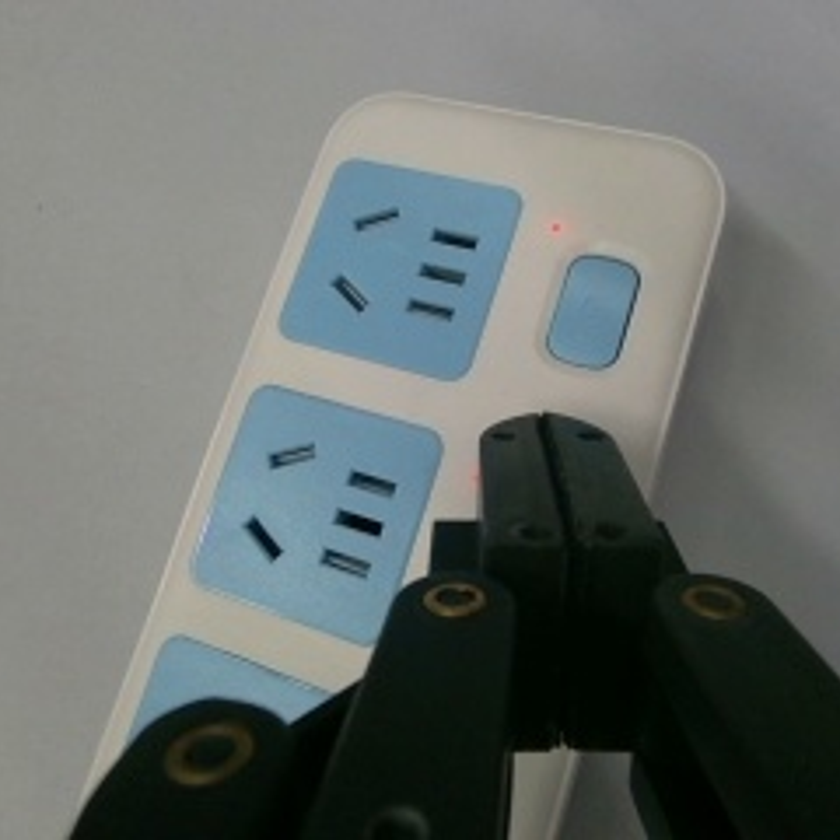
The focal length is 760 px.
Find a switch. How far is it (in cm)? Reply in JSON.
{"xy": [593, 313], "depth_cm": 11.7}
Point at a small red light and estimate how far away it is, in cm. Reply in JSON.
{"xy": [554, 229], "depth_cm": 12.1}
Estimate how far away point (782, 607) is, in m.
0.13
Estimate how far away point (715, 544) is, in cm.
13.4
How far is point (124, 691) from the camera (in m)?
0.12
